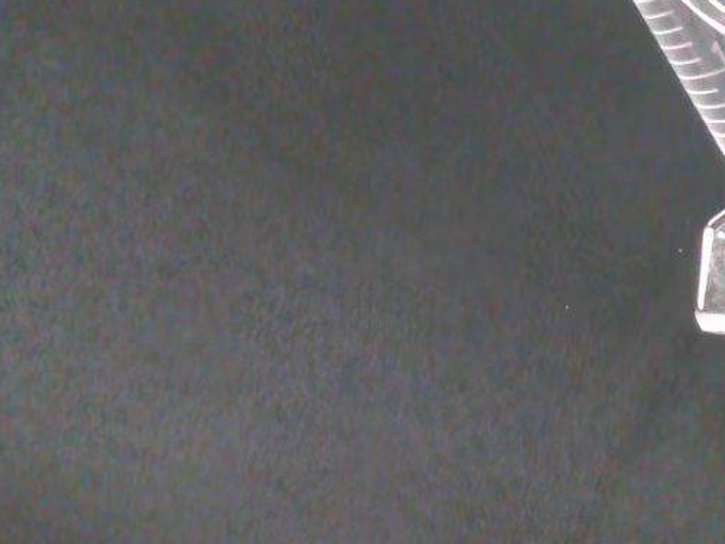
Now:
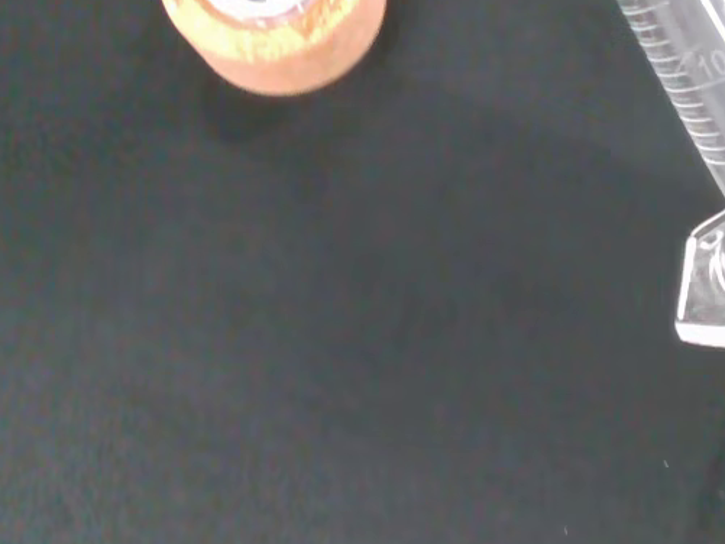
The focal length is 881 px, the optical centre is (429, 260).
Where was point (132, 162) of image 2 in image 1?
out of view
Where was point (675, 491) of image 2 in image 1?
[686, 276]
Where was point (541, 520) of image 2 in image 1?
[546, 298]
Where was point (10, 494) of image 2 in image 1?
out of view
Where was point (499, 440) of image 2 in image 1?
[510, 215]
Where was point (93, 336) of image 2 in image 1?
[29, 60]
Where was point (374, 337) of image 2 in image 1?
[375, 91]
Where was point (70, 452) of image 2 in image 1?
[14, 195]
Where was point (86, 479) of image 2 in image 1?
[36, 227]
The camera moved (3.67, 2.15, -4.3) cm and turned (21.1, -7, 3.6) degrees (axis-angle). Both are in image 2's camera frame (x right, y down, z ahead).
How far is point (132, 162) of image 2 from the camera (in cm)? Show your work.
In image 1: out of view, so can't triangulate
Depth ≈ 34.1 cm
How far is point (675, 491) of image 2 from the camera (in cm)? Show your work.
In image 1: (686, 276)
Lens distortion: small
Corrected for the turn = (686, 276) rotated by (-21.1, 7, -3.6) degrees = (846, 605)
Parallax in x = 846 - 675 = 171 px
Pixels from centre = 846 - 429 = 417 px
Depth = (focal length * move right - pixels from centre * move ahead) / parallax = (881 * 3.67 - 417 * (-4.3)) / 171 = (3233.27 - (-1793.1)) / 171 = 5026.37 / 171 = 29.4 cm
